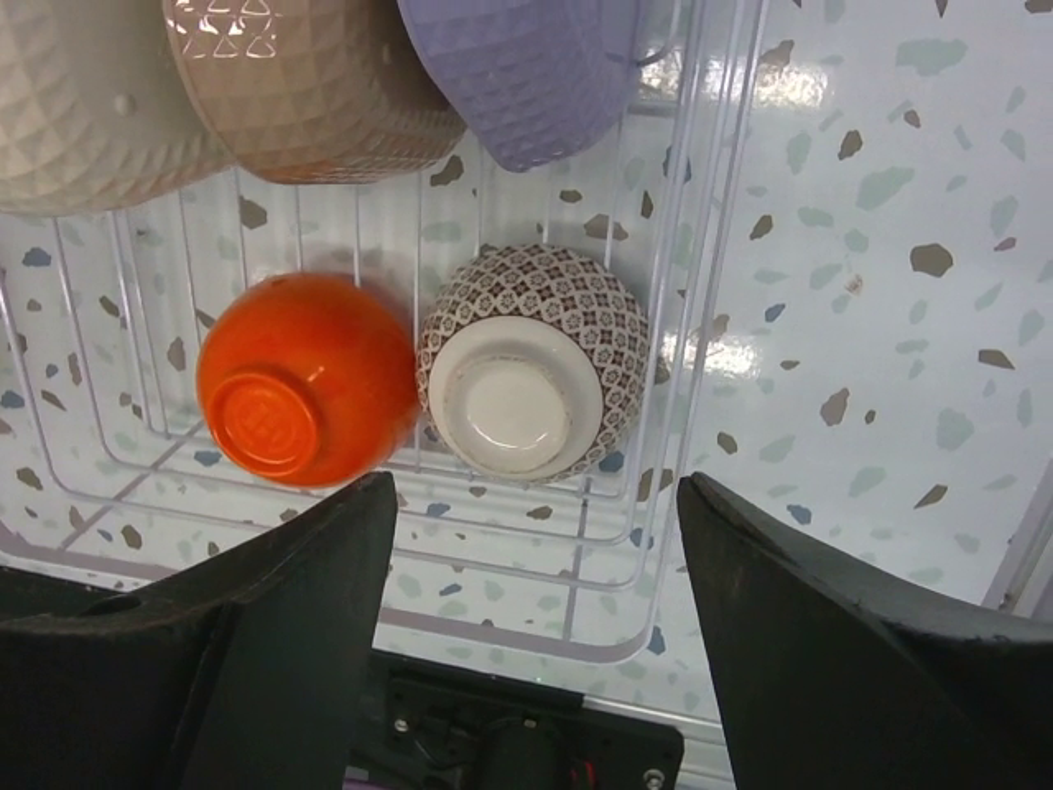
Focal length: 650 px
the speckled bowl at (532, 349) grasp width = 9.9 centimeters
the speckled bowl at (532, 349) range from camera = 26.0 centimeters
